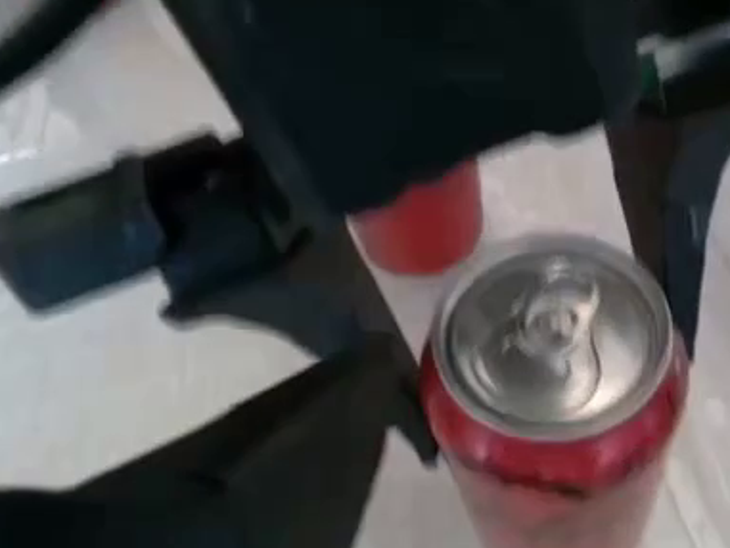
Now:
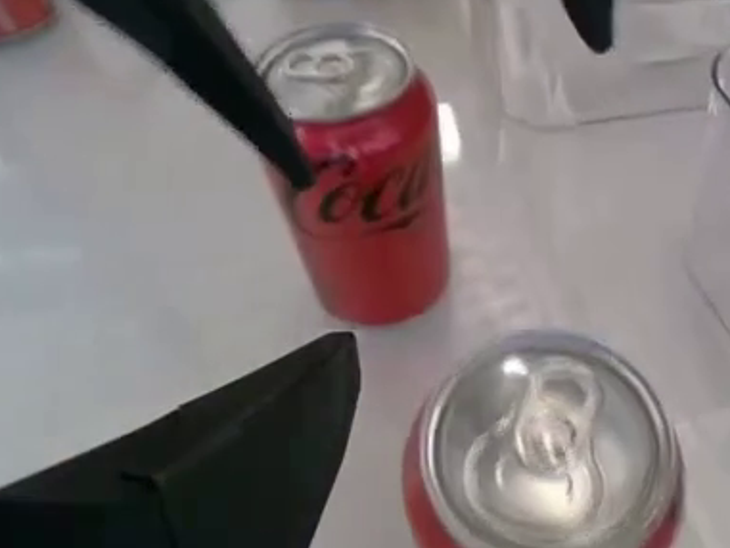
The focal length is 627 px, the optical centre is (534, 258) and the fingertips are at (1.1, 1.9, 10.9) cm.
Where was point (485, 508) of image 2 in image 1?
[493, 386]
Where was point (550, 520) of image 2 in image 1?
[548, 399]
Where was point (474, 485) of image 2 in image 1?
[484, 367]
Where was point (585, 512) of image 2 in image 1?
[580, 393]
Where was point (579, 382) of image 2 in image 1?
[583, 278]
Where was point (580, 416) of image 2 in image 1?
[585, 306]
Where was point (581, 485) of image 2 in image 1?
[579, 371]
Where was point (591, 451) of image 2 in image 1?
[591, 338]
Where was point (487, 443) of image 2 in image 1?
[498, 334]
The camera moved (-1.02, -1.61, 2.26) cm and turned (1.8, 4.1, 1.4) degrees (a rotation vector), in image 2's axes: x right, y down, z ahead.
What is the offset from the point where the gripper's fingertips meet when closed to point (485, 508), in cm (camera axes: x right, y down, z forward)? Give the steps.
In image 1: (493, 386)
Lens distortion: small
Corrected for the turn = (493, 386) rotated by (-1.8, -4.1, -1.4) degrees = (451, 409)
Shift in y = 409 - 508 = -99 px
Pixels from centre = 409 - 258 = 151 px
Depth = (focal length × move down - pixels from centre × move ahead) / shift = (627 × (-1.61) - 151 × 2.26) / (-99) = (-1009.47 - 341.26) / (-99) = -1350.73 / (-99) = 13.6 cm
Right of the camera = (x - centre x) × depth / focal length = (485 - 534) × 13.6 / 627 = -1.1 cm
Down from the camera = (y - centre y) × depth / focal length = (508 - 258) × 13.6 / 627 = 5.4 cm
From the fingertips = (right, down, depth) - fingertips = (-1.1, 5.4, 13.6) - (1.1, 1.9, 10.9) = (-2.2, 3.5, 2.7) cm
Between the fingers? no
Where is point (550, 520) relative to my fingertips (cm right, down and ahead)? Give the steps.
In image 1: (548, 399)
Lens distortion: small
Corrected for the turn = (548, 399) rotated by (-1.8, -4.1, -1.4) degrees = (507, 420)
Shift in y = 420 - 520 = -100 px
Pixels from centre = 420 - 258 = 162 px
Depth = (focal length × move down - pixels from centre × move ahead) / shift = (627 × (-1.61) - 162 × 2.26) / (-100) = (-1009.47 - 366.12) / (-100) = -1375.59 / (-100) = 13.8 cm
Right of the camera = (x - centre x) × depth / focal length = (550 - 534) × 13.8 / 627 = 0.4 cm
Down from the camera = (y - centre y) × depth / focal length = (520 - 258) × 13.8 / 627 = 5.8 cm
From the fingertips = (right, down, depth) - fingertips = (0.4, 5.8, 13.8) - (1.1, 1.9, 10.9) = (-0.7, 3.9, 2.9) cm
Between the fingers? no
